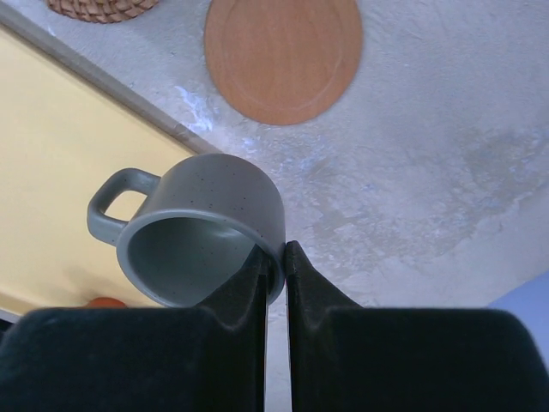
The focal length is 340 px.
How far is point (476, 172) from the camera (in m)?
0.258
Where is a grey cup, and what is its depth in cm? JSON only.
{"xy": [214, 206], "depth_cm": 11.9}
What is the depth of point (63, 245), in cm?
26.4
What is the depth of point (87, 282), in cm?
29.0
